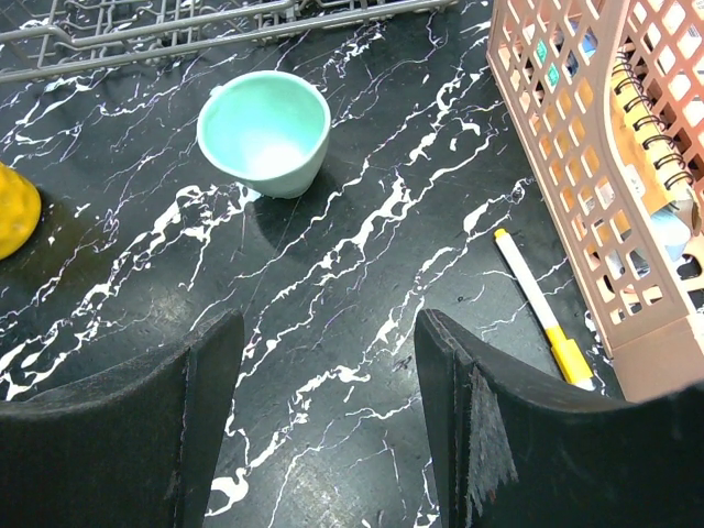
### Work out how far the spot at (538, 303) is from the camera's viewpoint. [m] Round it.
0.27 m

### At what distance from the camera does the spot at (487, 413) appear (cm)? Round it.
8 cm

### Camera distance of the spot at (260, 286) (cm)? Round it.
31 cm

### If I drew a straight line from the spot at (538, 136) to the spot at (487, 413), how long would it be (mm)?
264 mm

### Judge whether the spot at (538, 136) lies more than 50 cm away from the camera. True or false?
false

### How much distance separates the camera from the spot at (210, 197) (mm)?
348 mm

